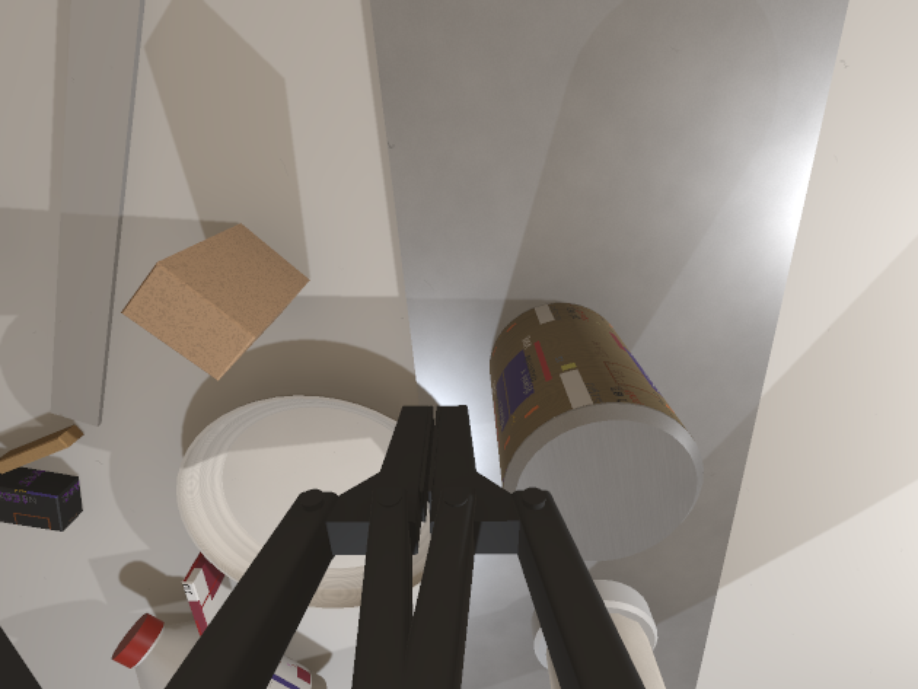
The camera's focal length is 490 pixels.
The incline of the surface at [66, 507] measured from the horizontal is 88°.
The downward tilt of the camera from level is 65°.
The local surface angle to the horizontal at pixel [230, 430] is 37°.
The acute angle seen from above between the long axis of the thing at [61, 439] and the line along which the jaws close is 21°.
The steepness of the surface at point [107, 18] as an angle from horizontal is 0°.
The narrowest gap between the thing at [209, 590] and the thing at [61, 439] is 104 millimetres.
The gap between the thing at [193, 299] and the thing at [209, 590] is 180 millimetres.
